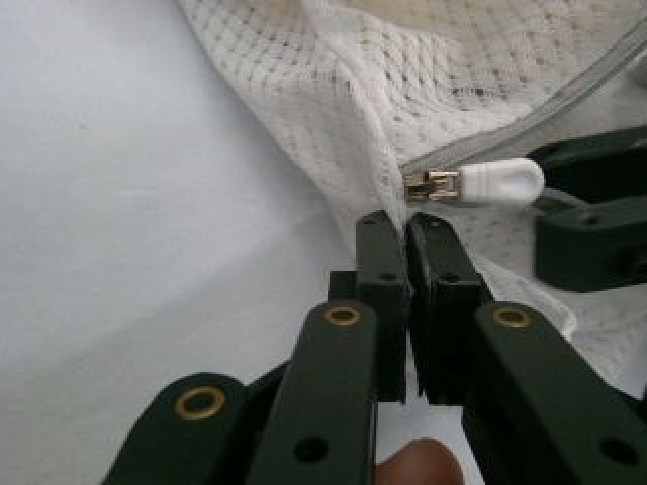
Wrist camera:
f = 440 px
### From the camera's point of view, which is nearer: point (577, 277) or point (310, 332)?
The nearer one is point (310, 332).

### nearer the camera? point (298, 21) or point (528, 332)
Point (528, 332) is closer.

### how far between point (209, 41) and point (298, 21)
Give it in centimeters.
My estimate is 3.0 centimeters.

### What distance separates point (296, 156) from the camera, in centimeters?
About 12.9 centimeters.

